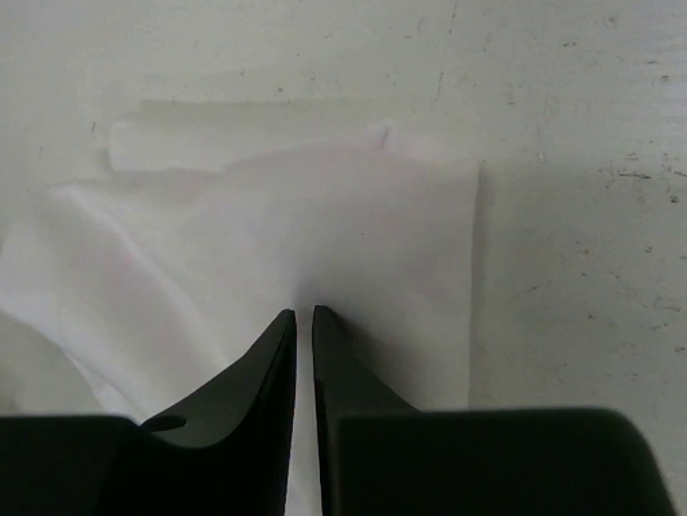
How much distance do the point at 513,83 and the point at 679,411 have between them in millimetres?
84

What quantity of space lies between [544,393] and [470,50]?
89 millimetres

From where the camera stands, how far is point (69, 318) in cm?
18.6

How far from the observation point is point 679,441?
0.119 m

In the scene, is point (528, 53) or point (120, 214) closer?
point (528, 53)

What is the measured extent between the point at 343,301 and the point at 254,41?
0.309ft

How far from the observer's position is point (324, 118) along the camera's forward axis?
165 mm

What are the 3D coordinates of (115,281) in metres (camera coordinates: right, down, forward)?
(-0.082, 0.008, 0.188)

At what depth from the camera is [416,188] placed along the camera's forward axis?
14.5 cm

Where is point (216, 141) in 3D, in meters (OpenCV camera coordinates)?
(-0.045, -0.041, 0.185)

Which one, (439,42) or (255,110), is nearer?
(439,42)

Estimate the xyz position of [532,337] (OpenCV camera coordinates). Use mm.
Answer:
(47, 20, 136)

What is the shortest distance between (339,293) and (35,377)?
0.247m

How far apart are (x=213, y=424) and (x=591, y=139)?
103 mm

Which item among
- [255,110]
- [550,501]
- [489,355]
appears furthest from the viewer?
[255,110]

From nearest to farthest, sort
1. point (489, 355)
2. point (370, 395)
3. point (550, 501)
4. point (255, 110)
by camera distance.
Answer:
point (550, 501) → point (370, 395) → point (489, 355) → point (255, 110)

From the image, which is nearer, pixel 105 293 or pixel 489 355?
pixel 489 355

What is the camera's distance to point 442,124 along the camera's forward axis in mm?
143

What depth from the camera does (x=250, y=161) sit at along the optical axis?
0.173 meters

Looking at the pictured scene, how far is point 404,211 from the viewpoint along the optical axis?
0.480 feet

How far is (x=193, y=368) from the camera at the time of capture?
18.3cm

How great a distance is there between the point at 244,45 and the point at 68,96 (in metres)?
0.125

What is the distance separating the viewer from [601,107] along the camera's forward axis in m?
0.120
